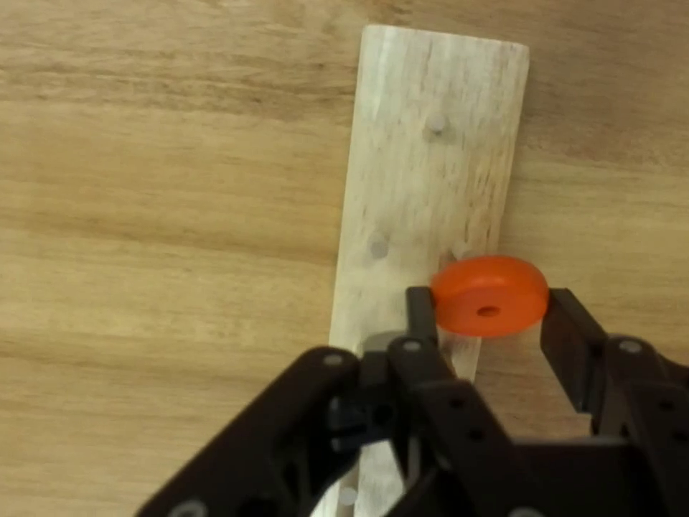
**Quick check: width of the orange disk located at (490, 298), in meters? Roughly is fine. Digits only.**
0.03

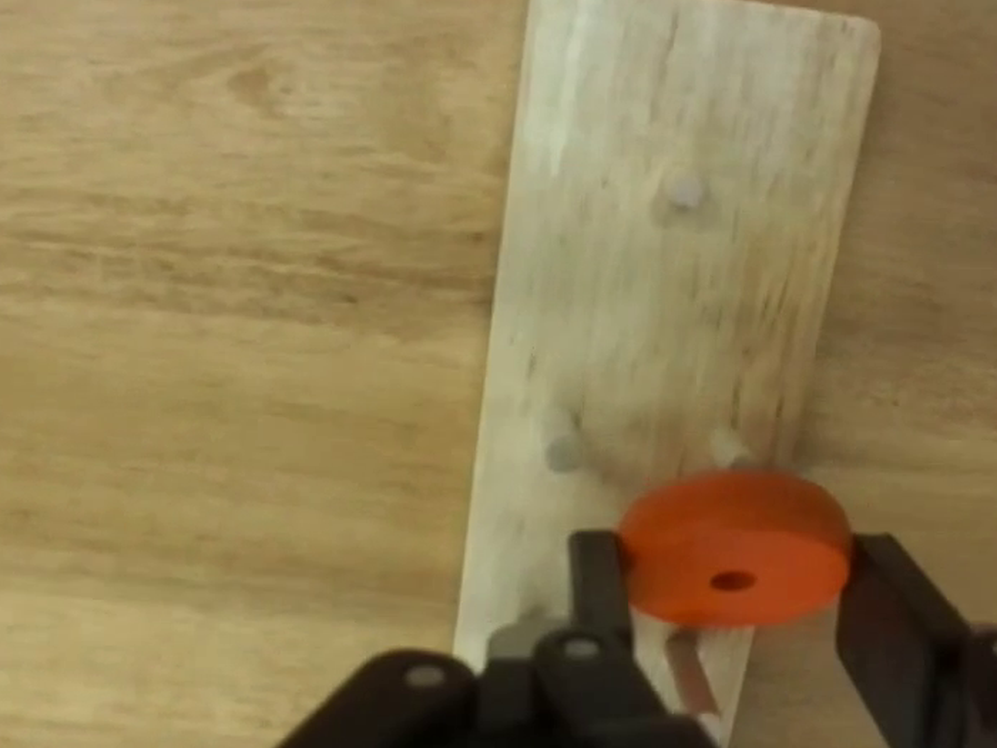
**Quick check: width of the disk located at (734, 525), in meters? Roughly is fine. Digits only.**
0.03

